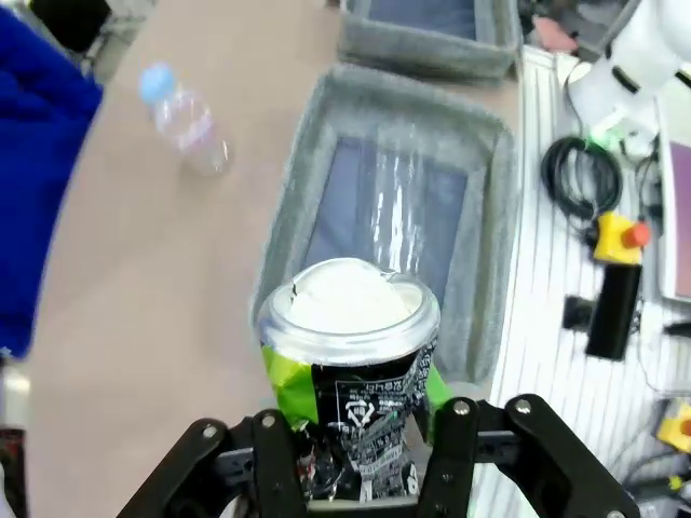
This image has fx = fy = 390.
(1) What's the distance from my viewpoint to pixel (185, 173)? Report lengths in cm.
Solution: ~45.3 centimetres
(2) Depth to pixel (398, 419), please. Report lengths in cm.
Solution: ~10.5 centimetres
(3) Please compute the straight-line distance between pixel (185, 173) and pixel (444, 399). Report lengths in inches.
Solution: ~17.4 inches
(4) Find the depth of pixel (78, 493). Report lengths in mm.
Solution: ~372 millimetres
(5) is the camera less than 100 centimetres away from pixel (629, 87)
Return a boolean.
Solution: true
